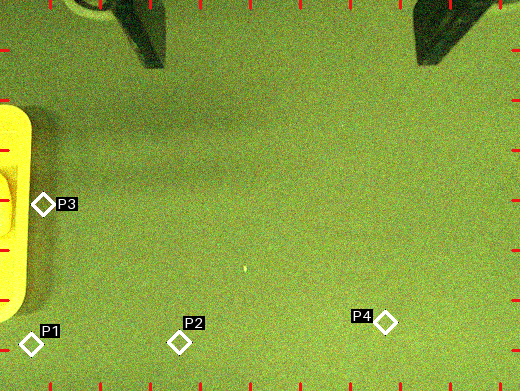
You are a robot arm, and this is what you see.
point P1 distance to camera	501 millimeters
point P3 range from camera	529 millimeters
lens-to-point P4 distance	505 millimeters
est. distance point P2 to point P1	175 millimeters
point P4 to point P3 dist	440 millimeters
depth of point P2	502 millimeters
